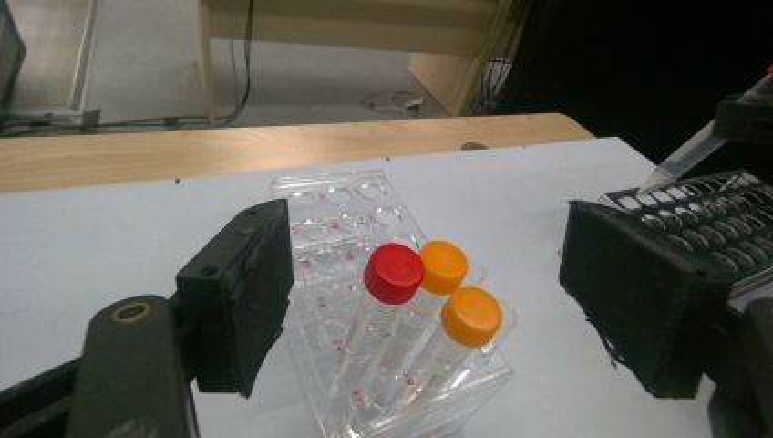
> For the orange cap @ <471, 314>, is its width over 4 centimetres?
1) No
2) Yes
1)
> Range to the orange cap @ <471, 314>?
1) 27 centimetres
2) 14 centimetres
2)
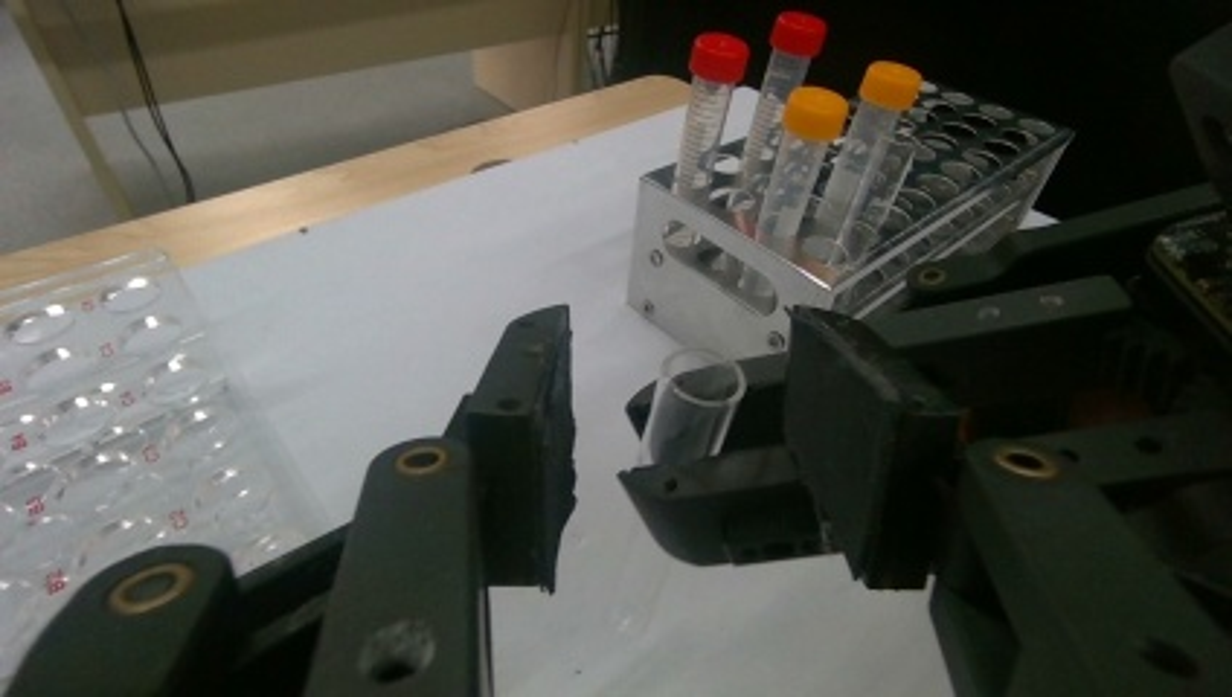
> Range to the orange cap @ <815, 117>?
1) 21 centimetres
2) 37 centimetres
1)
